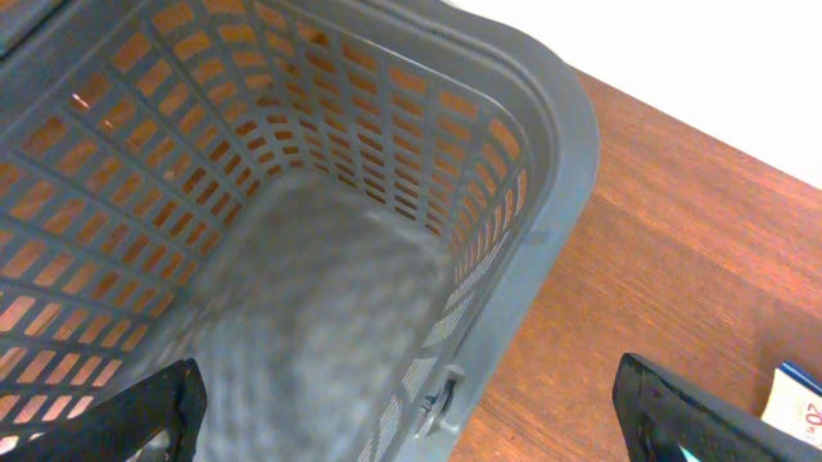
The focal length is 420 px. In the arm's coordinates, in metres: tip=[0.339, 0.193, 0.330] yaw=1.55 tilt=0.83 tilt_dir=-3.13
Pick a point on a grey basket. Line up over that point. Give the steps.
Grey basket: pixel (565, 116)
Going straight down, the gripper lands at: (415, 385)
Error right in the picture ≈ 0.068 m
Error up in the picture ≈ 0.115 m
Picture right, in the arm's axes = (cos(yaw), sin(yaw)) = (cos(1.55), sin(1.55)) = (0.021, 1.000)
Picture up, in the arm's axes = (-sin(yaw), cos(yaw)) = (-1.000, 0.021)
Move = error right · picture right + error up · picture up = 0.068 · (0.021, 1.000) + 0.115 · (-1.000, 0.021) = (-0.114, 0.070) m
New position = tip + move = (0.339, 0.193) + (-0.114, 0.070) = (0.225, 0.263) m
Distance to move = √((-0.114)² + 0.070²) = 0.134 m
Already lined up (within 0.02 m)? 0.134 ≥ 0.02, so no
